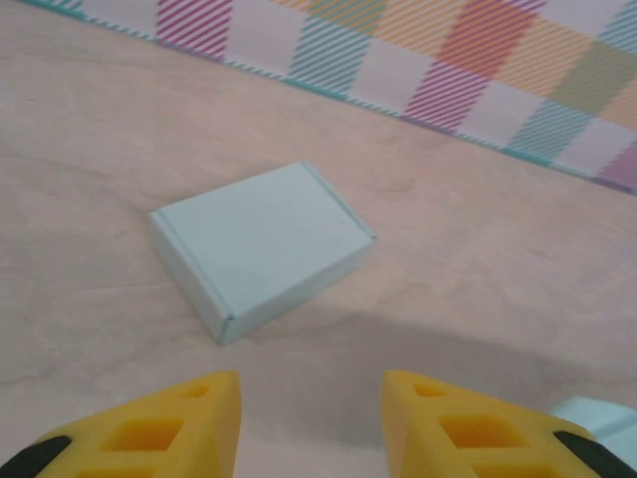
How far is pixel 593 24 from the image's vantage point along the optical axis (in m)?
0.505

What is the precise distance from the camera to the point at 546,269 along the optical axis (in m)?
0.477

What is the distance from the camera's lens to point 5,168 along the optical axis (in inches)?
12.77

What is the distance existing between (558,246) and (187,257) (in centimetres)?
44.9

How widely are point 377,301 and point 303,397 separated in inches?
4.45

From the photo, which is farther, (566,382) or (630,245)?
(630,245)

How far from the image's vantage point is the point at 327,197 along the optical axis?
0.367 metres

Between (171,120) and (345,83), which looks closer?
(171,120)

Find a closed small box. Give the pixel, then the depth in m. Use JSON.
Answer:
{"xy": [258, 245], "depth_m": 0.311}

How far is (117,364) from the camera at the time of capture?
0.267 m

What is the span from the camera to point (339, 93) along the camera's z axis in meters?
0.578

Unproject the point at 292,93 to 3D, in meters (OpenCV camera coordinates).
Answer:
(-0.033, -0.185, 0.524)

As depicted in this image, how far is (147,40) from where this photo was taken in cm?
51.9

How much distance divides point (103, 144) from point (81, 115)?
4.3cm

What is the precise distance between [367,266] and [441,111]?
32.2 cm

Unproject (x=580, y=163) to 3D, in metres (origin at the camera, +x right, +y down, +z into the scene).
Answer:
(0.418, -0.121, 0.666)

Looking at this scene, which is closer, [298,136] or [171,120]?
[171,120]

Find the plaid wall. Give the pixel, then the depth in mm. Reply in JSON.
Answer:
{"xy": [398, 55], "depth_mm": 535}

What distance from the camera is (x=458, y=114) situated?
0.601 m
